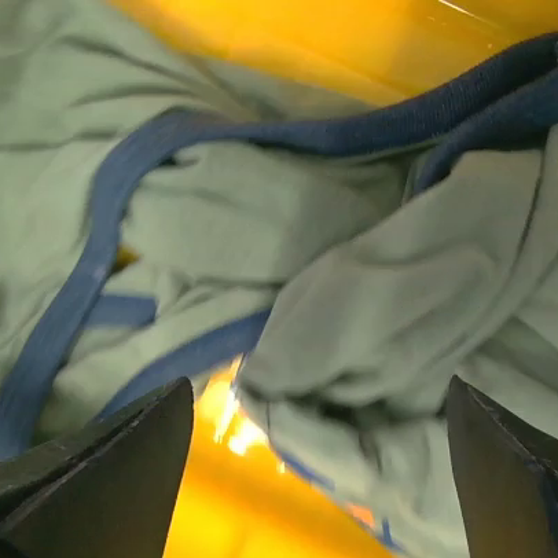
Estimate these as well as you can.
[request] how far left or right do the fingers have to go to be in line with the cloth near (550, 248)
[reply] right by 2.8 in
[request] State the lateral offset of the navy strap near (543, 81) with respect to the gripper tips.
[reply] right by 2.5 in
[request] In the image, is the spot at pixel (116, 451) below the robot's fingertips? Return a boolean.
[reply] true
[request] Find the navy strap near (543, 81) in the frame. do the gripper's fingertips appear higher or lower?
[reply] lower
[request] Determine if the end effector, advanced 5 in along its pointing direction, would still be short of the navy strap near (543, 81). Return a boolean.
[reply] false
